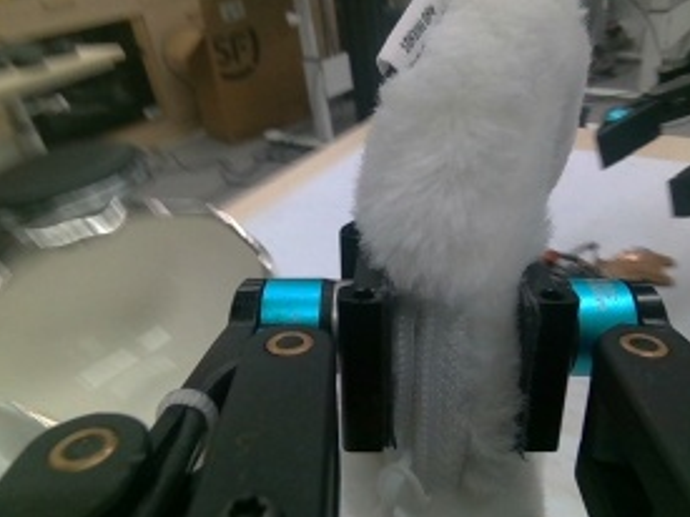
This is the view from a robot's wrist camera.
The estimated depth of the pouch near (x=467, y=169) from the camera is 8.5 cm.
In camera coordinates, the point at (x=257, y=28) has a depth of 252.6 cm.
Comparing the point at (x=656, y=357) with the point at (x=151, y=212), the nearer to the camera is the point at (x=656, y=357).
The depth of the bowl near (x=94, y=319) is 28.3 cm.
